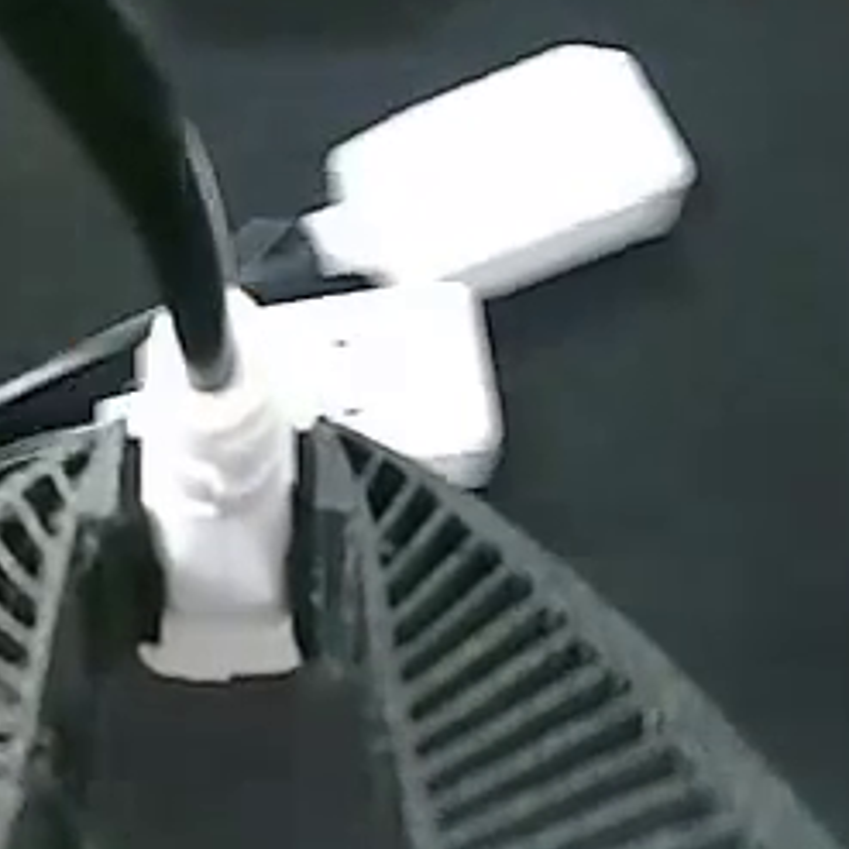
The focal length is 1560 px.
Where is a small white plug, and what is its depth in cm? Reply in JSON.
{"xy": [551, 163], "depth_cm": 25.6}
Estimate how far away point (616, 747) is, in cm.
9.4
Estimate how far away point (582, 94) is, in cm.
26.0
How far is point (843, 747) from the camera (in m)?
0.229
